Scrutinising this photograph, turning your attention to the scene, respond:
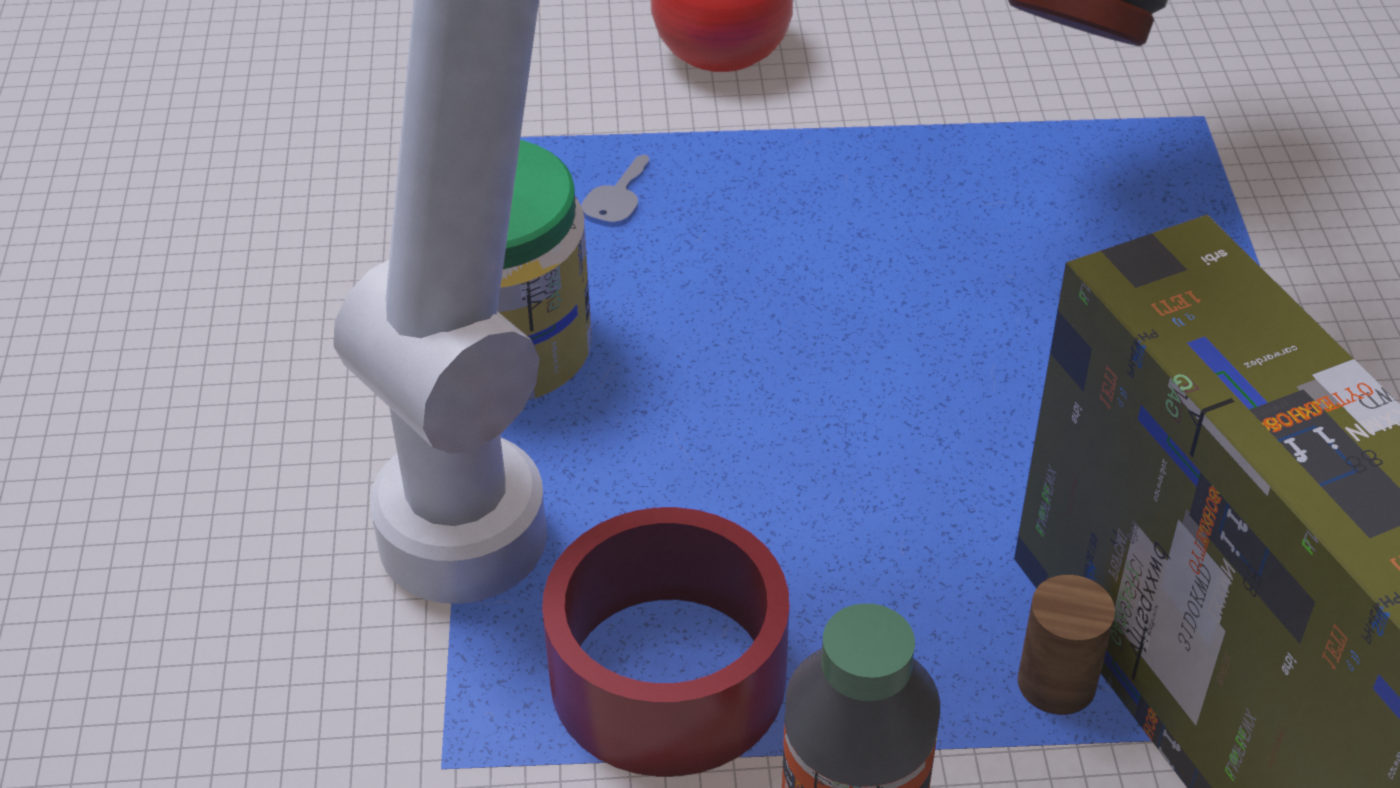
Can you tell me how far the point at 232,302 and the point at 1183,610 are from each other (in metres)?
0.469

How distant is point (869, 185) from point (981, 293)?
9.4cm

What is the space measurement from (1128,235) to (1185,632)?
1.002ft

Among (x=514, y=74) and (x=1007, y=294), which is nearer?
(x=514, y=74)

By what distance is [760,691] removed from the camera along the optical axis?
706 millimetres

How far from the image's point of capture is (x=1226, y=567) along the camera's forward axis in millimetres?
638

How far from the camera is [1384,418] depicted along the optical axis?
0.618m

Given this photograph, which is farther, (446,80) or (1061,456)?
(1061,456)

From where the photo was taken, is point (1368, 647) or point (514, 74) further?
point (514, 74)

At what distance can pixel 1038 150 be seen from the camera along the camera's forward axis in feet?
3.215

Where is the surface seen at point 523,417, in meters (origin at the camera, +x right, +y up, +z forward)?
(-0.078, -0.010, 0.849)

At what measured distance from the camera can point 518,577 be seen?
2.546 ft

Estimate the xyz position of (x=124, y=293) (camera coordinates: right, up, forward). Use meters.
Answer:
(-0.273, 0.048, 0.908)

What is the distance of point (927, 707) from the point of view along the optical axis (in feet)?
2.088

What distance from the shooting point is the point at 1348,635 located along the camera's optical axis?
0.585 metres

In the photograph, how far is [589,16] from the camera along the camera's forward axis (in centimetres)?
106.6

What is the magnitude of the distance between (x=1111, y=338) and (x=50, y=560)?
441 millimetres
